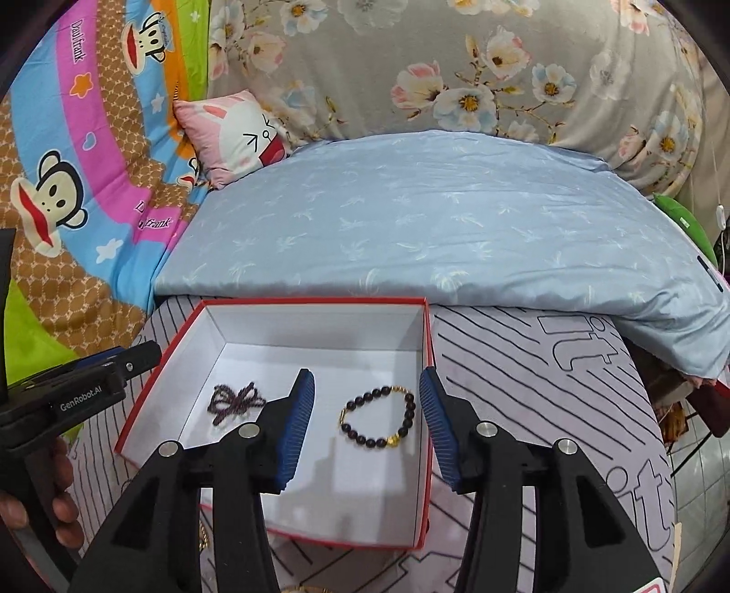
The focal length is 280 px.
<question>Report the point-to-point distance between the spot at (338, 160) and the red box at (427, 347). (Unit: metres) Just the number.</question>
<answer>0.716</answer>
